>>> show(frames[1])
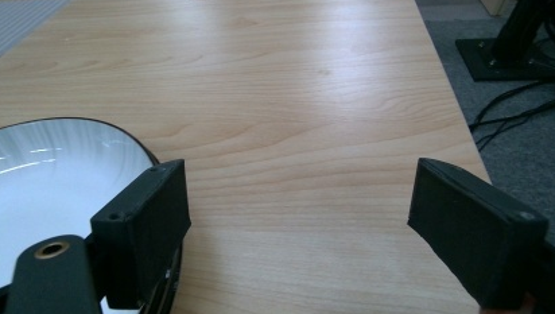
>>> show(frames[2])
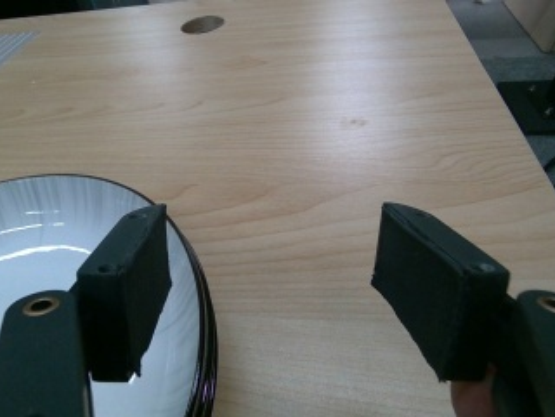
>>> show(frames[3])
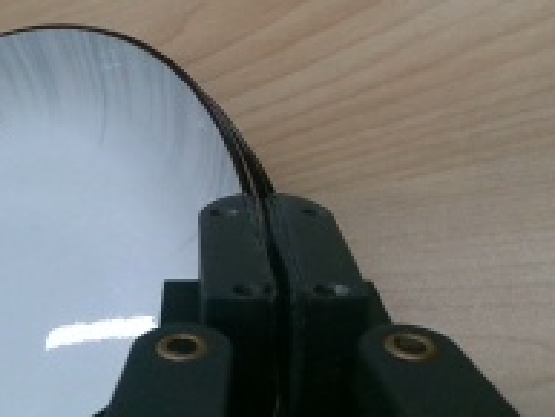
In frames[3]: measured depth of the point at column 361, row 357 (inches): 2.9
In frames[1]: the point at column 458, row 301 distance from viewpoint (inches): 5.2
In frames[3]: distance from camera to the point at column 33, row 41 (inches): 6.6
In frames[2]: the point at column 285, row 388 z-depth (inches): 5.9
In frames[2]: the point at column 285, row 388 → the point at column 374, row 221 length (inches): 3.8
